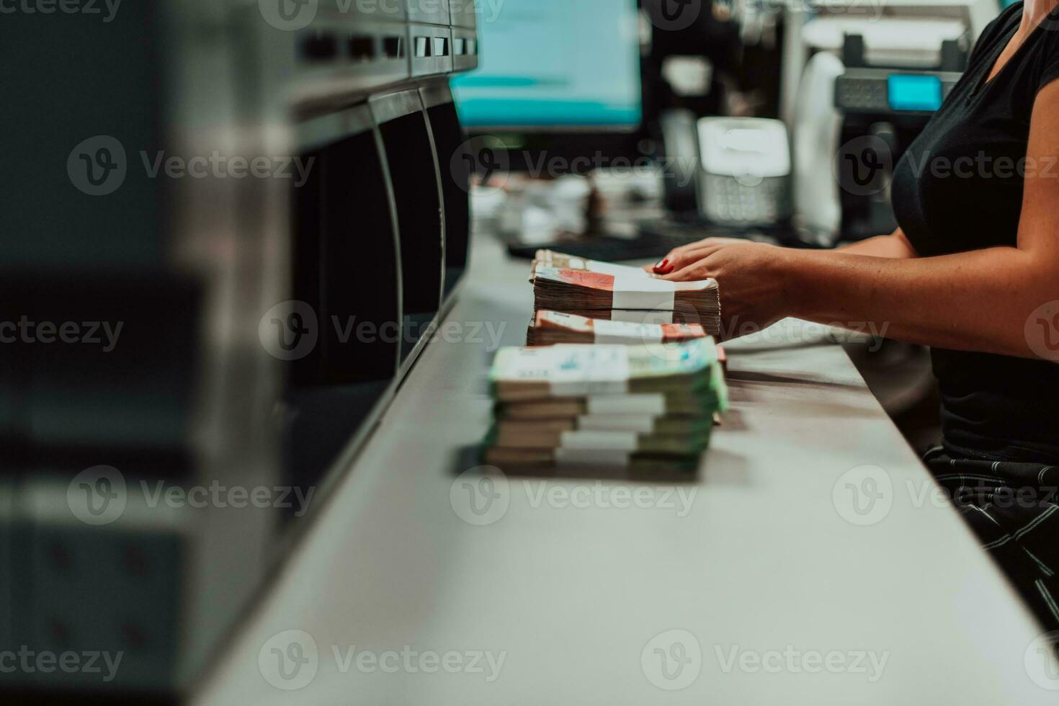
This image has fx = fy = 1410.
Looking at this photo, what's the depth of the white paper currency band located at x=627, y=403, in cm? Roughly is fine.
82 cm
